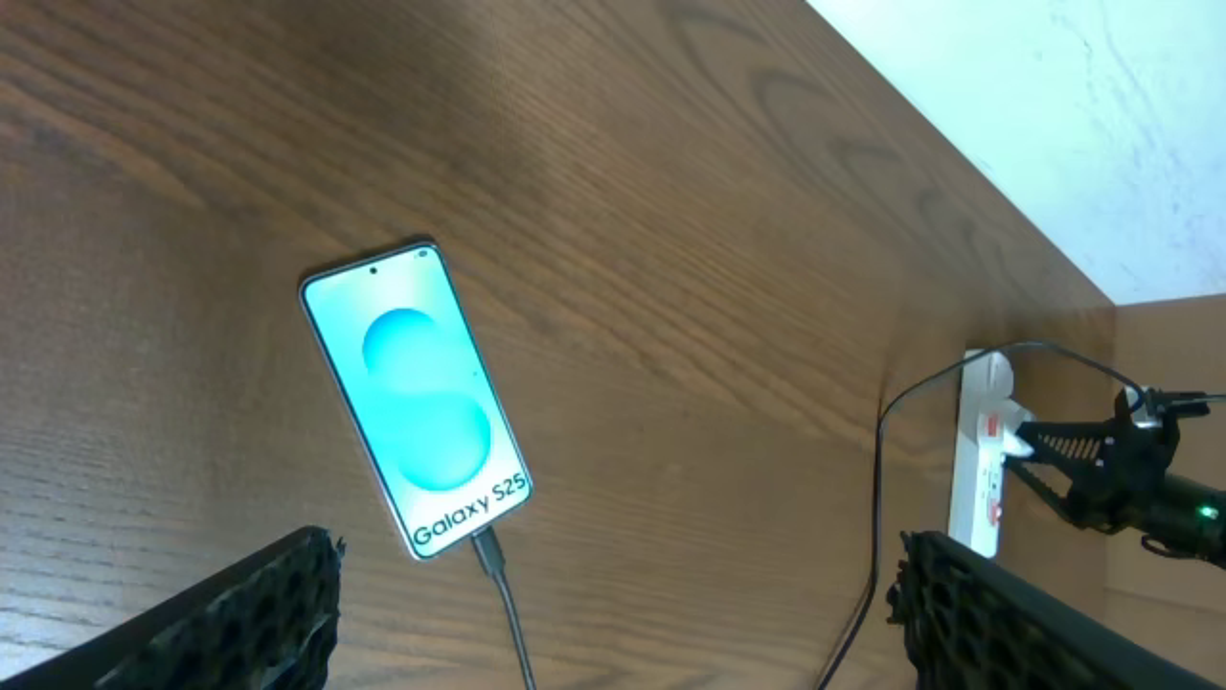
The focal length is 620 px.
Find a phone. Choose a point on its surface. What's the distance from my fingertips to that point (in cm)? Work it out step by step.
Where the fingertips would meet: at (612, 566), depth: about 9.5 cm
Phone: at (380, 303), depth: about 29.5 cm
Forward = object depth - fingertip depth = 29.5 - 9.5 = 20.0 cm
Right of the fingertips: about -11.2 cm
Down from the fingertips: about -5.4 cm
Distance = sqrt(forward^2 + right^2 + down^2) = sqrt(20.0^2 + (-11.2)^2 + (-5.4)^2) = 23.5 cm
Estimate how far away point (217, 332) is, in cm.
26.3
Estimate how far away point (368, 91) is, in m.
0.305
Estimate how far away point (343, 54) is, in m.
0.300
